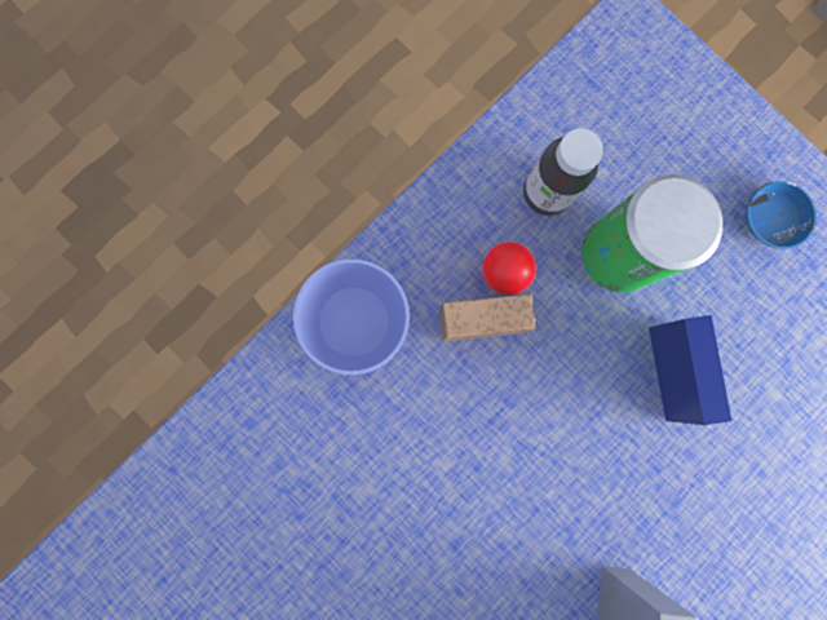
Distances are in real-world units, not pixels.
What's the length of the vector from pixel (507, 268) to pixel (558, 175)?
8.1 centimetres
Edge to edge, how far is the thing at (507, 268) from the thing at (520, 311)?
0.4 centimetres
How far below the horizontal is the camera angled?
83°
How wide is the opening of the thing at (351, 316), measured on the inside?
8.3 centimetres
